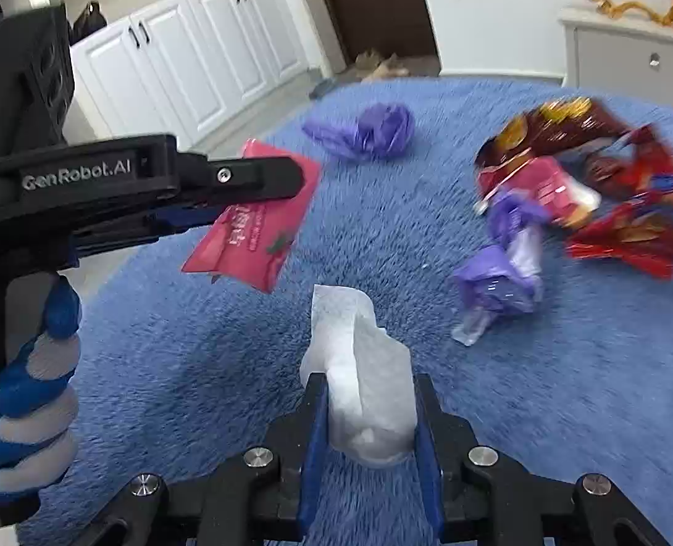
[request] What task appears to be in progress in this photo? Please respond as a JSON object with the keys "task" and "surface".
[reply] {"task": "picking up small wrapped items or wrappers with grippers", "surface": "blue fabric"}
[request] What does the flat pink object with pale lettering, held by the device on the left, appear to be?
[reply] It appears to be a small pink packet or wrapper.
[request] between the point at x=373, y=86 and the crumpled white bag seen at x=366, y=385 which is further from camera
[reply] the point at x=373, y=86
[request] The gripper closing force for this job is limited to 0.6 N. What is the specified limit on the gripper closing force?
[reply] 0.6 N
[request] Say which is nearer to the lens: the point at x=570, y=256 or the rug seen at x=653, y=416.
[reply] the rug seen at x=653, y=416
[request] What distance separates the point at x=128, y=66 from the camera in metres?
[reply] about 1.429 m
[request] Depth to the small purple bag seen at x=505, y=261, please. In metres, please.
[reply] about 0.146 m
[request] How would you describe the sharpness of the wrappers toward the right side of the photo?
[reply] The wrappers toward the right side appear somewhat blurred.
